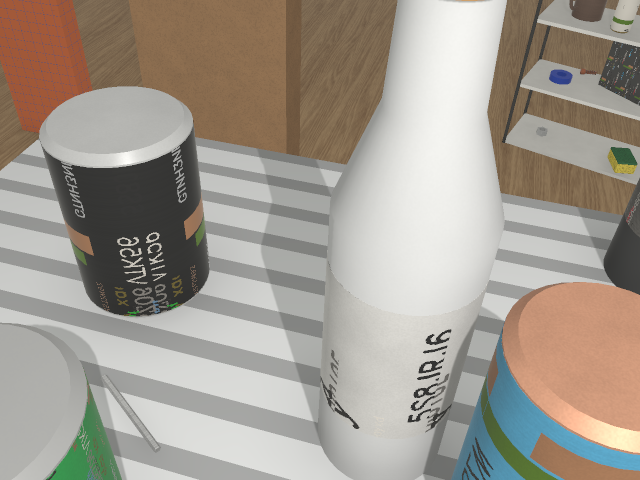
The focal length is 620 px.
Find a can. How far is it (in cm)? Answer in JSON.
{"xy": [130, 197], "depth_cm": 29.7}
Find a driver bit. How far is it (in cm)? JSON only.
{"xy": [131, 414], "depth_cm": 30.3}
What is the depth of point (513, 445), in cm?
19.6
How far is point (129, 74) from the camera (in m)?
2.34
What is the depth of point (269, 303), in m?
0.37
